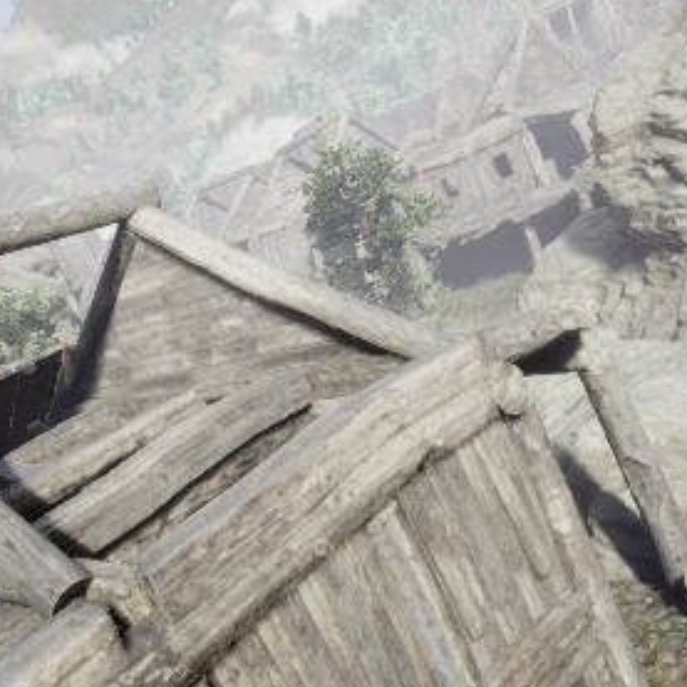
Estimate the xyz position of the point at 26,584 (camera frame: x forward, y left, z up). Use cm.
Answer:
(516, 223, -169)

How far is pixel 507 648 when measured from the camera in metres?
7.66

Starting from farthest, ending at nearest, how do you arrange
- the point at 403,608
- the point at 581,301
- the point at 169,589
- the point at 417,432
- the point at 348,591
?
the point at 581,301 > the point at 417,432 > the point at 403,608 > the point at 348,591 > the point at 169,589

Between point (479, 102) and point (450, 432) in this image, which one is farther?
point (479, 102)

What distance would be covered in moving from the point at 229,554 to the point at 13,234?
19.0 feet

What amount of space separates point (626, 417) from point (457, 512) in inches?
138

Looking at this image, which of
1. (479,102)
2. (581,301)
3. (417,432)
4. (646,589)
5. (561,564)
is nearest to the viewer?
(417,432)

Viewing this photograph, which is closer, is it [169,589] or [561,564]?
[169,589]

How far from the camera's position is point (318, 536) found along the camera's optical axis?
608cm

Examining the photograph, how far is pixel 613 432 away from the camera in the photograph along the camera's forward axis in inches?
399

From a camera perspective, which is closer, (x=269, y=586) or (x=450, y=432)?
(x=269, y=586)

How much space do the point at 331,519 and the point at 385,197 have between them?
61.9 ft

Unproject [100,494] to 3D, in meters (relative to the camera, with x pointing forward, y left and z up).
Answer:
(7.42, 2.40, -1.49)

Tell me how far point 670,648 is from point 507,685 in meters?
3.50

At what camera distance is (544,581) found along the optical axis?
8.28 meters

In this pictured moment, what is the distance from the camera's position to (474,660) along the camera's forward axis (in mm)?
7324

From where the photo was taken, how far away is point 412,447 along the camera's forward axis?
7.10 meters

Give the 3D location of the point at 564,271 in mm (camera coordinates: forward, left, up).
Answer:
(19685, -4995, 1519)

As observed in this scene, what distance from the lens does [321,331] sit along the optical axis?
926 centimetres

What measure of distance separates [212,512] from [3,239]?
5379mm

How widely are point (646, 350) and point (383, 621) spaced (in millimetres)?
10900

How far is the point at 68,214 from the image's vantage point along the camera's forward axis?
997 centimetres

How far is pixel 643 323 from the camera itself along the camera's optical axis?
54.8 ft
